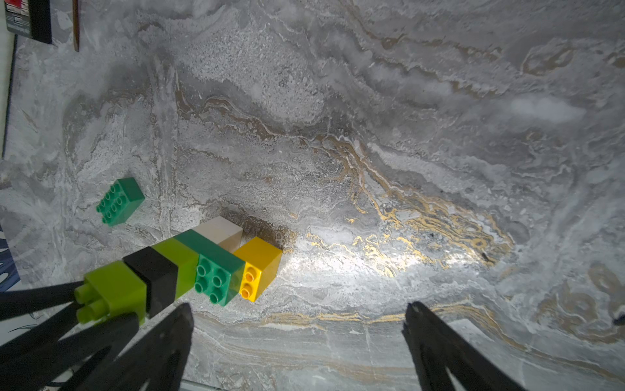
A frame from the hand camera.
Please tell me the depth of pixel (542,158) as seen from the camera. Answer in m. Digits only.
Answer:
0.132
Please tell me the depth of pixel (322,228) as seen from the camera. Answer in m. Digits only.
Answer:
0.195
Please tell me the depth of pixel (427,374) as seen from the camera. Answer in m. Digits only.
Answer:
0.084
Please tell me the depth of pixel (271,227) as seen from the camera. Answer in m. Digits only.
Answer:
0.215
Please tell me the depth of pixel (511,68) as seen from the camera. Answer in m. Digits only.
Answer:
0.131
